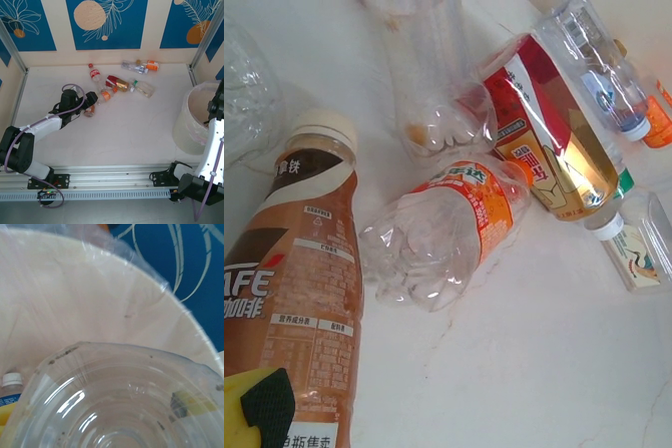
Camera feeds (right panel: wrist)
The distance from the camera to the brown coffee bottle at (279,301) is 13.5cm.
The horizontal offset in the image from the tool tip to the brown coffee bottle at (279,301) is 7.1cm to the left.
